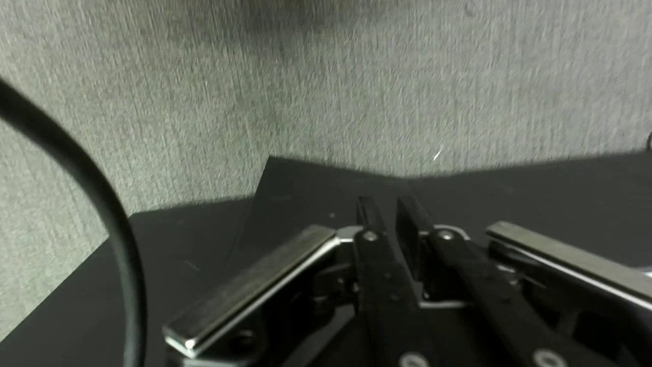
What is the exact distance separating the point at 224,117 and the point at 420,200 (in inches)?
20.14

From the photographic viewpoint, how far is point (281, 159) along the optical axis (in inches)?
38.03

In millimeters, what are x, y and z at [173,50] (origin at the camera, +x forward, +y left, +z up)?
(869, 356, 313)

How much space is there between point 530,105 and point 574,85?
107mm

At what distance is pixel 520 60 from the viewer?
0.874m

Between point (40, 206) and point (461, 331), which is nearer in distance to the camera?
point (461, 331)

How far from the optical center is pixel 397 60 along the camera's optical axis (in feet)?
2.872

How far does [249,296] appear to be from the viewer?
97 mm

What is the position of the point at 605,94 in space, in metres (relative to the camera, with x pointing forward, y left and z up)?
(0.904, -0.674, 0.220)

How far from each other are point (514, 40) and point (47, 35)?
107.0 cm

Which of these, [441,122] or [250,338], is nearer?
[250,338]

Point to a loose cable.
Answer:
(109,204)

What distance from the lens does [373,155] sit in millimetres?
960

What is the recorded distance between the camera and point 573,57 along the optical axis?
34.35 inches

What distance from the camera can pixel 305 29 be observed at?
854 millimetres

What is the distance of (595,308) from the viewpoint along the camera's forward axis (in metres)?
0.098

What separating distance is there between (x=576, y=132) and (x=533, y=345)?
1.057 metres

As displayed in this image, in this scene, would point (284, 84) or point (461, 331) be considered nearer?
point (461, 331)
